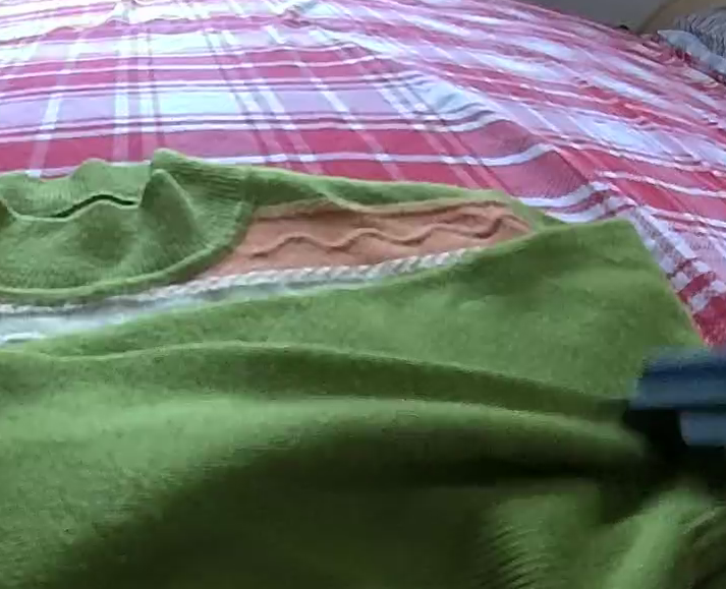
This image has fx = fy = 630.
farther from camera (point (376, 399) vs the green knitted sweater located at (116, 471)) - point (376, 399)
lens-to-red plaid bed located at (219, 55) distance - 0.439 m
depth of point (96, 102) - 0.328 m
